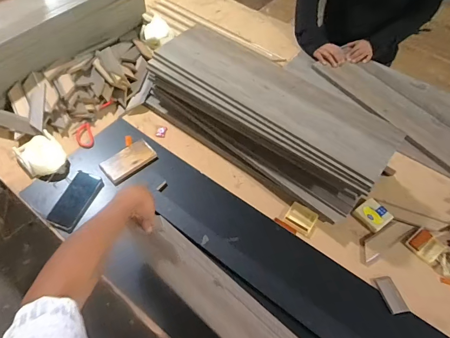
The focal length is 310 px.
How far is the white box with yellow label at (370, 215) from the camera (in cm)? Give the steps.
Edge pixels: (360, 203), (384, 226)
Real size ≈ 8.9 cm
Size in the image = sqrt((384 - 360)^2 + (226 - 203)^2) = 33 px
Depth = focal length * real size / size in the image = 310 * 8.9 / 33 = 83.6 cm
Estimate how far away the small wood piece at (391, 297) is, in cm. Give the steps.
Edge pixels: (379, 276), (401, 313)
Real size ≈ 9.9 cm
Size in the image = sqrt((401 - 379)^2 + (313 - 276)^2) = 43 px
Depth = focal length * real size / size in the image = 310 * 9.9 / 43 = 71.4 cm
